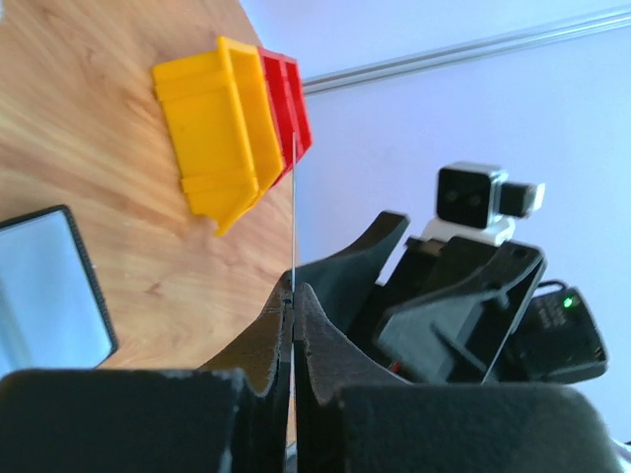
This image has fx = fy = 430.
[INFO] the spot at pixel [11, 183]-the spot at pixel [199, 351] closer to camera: The spot at pixel [11, 183]
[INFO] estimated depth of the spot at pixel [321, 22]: 81.1 cm
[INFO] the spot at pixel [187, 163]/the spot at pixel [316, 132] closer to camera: The spot at pixel [187, 163]
